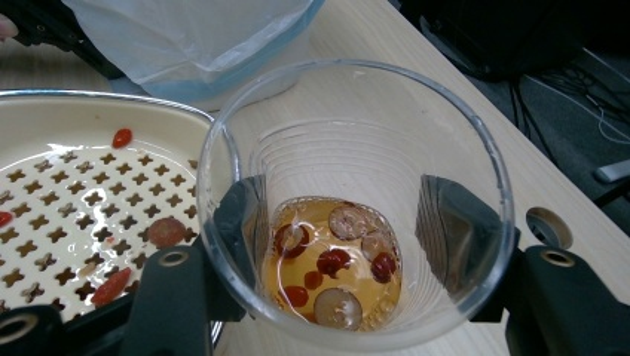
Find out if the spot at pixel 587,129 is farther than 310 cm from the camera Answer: no
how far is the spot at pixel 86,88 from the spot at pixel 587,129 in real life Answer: approximately 201.3 cm
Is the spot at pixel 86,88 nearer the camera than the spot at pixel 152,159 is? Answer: no
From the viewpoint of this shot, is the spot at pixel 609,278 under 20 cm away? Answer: no
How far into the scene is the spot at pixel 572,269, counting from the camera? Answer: approximately 6.5 cm
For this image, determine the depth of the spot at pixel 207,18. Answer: approximately 23.7 cm
